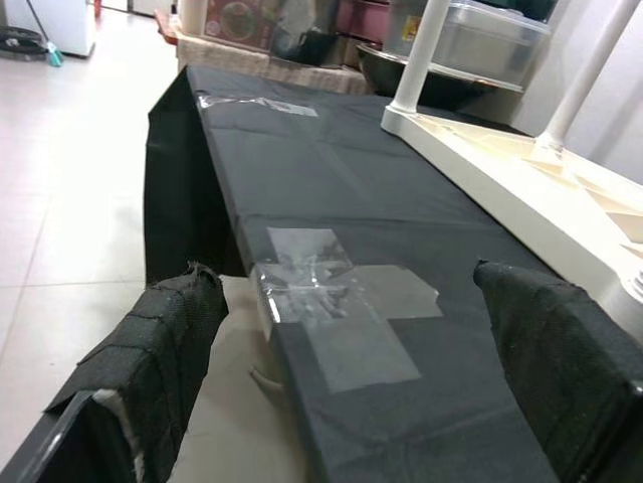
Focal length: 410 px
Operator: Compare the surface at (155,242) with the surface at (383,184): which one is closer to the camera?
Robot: The closer one is the surface at (383,184).
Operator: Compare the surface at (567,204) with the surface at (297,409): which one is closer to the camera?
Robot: The closer one is the surface at (297,409).
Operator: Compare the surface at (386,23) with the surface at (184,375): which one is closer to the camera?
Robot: The closer one is the surface at (184,375).
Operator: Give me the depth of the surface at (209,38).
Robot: Looks like 107 cm.
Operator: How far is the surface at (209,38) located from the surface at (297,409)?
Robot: approx 110 cm
